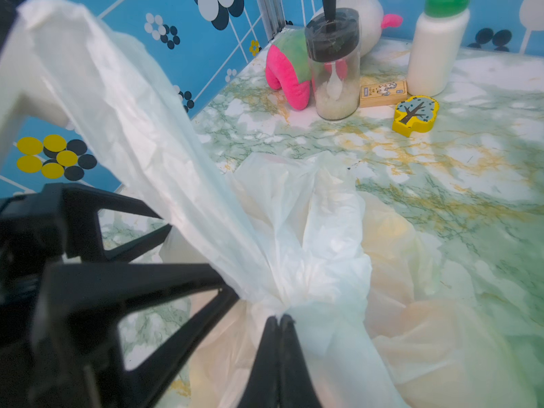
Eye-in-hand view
depth order the wooden block located at (383, 93) vs the knot located at (285, 300) - farther ... The wooden block.
camera depth of the surface at (539, 124) ... 10.0 inches.
the surface at (174, 147) observed depth ... 2.9 inches.
less depth (the surface at (486, 36) vs the surface at (317, 285)) ... The surface at (317, 285).
